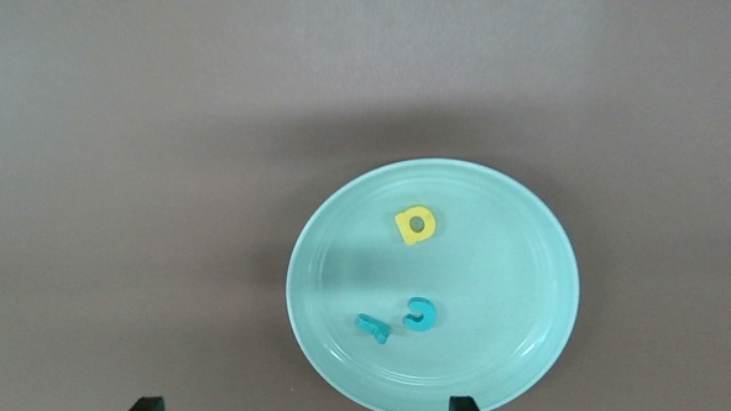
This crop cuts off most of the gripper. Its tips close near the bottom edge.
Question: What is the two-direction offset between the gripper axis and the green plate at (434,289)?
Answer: 0.079 metres to the right, 0.000 metres up

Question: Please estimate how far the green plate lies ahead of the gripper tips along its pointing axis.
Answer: 0.185 metres

